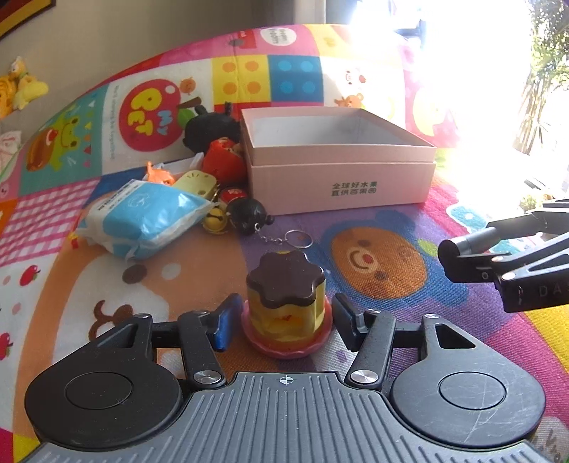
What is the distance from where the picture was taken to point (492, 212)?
0.264 m

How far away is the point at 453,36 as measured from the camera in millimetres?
1512

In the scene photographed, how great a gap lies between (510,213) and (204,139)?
44.9cm

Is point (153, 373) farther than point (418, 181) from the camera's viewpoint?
No

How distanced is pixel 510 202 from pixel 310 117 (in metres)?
0.350

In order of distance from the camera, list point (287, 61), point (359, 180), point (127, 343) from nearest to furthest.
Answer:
point (127, 343)
point (359, 180)
point (287, 61)

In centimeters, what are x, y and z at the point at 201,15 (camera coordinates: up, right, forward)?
(100.6, -38.3, 85.9)

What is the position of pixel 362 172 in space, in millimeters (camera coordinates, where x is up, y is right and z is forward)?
(59, 72, 238)

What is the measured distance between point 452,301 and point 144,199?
0.253m

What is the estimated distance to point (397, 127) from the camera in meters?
0.305

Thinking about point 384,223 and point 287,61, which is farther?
point 287,61

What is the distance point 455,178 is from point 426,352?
1.205 ft

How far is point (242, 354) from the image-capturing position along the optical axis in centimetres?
13.9

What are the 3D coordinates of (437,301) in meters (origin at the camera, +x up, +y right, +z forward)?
(-0.049, 0.112, 0.168)

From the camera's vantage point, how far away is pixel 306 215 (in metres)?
0.253

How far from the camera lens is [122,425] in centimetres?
3.8

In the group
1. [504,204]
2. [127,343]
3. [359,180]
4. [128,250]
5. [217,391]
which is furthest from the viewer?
[504,204]

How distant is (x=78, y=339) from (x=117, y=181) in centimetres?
26.7

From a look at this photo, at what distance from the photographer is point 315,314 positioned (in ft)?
0.402

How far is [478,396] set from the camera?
4.3cm

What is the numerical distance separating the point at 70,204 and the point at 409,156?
1.419 feet

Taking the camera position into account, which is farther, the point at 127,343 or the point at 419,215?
the point at 419,215

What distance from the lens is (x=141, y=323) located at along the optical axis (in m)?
0.085
